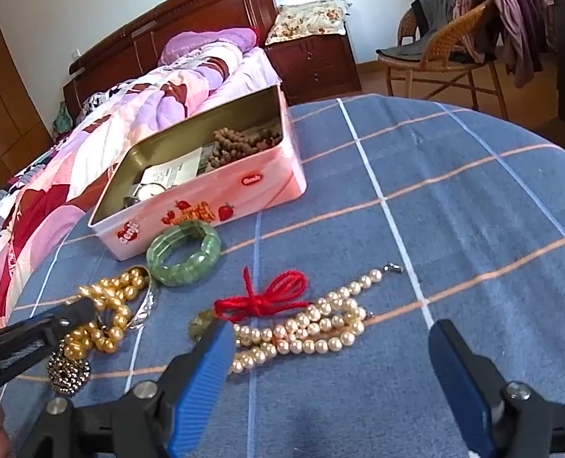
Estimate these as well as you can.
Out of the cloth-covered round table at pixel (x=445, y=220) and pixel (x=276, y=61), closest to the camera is the cloth-covered round table at pixel (x=445, y=220).
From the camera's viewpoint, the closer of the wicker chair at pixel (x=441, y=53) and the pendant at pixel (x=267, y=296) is the pendant.
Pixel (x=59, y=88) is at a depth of 100.5 in.
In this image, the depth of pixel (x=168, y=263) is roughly 10.2 in.
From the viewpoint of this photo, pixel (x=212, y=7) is 75.5 in away.
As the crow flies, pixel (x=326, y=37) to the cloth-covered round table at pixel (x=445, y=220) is 79.8 in.
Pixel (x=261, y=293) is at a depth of 7.9 in.
